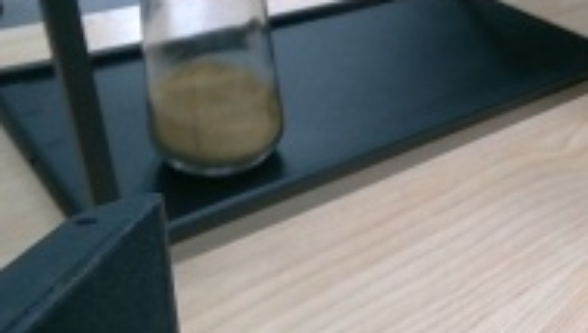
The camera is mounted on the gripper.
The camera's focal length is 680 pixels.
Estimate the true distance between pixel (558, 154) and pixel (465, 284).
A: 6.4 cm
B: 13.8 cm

B

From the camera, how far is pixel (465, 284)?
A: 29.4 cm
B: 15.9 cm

A

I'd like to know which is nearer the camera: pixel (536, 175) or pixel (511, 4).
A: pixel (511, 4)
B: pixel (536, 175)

B

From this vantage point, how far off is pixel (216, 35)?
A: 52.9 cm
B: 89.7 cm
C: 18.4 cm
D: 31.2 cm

D

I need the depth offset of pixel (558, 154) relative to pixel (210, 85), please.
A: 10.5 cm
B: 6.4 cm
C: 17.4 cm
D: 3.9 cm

B

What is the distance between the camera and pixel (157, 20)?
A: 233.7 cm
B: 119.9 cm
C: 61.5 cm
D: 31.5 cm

D

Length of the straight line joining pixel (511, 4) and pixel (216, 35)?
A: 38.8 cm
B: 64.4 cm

A

